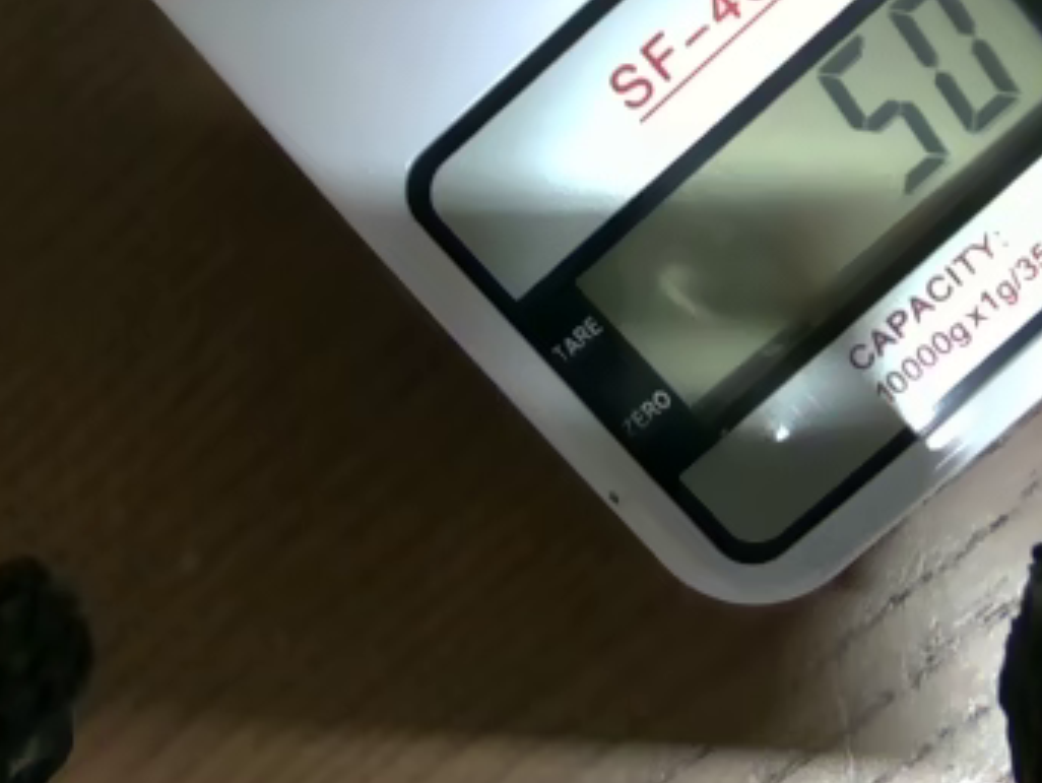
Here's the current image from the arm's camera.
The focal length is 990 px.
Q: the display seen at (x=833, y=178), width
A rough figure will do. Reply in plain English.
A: Something like 2 cm.
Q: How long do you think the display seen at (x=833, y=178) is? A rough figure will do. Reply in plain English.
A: Probably 5 cm.
